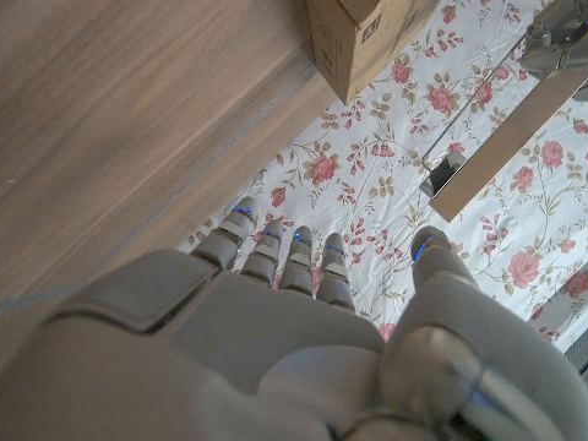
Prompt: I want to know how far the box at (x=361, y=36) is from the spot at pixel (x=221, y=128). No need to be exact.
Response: The real-world distance between the box at (x=361, y=36) and the spot at pixel (x=221, y=128) is approximately 18 centimetres.

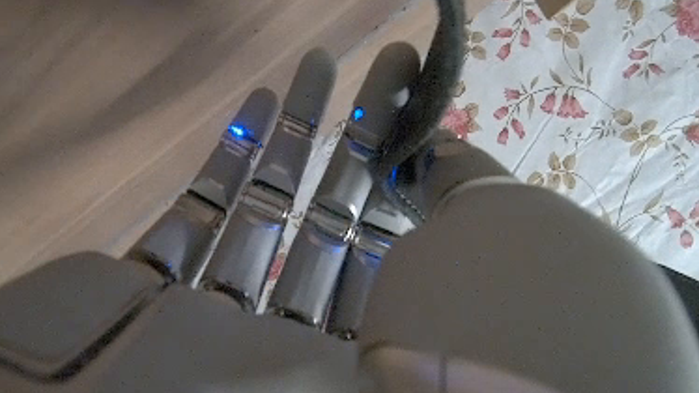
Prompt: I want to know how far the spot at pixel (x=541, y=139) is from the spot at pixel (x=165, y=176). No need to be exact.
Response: The real-world distance between the spot at pixel (x=541, y=139) and the spot at pixel (x=165, y=176) is approximately 50 centimetres.

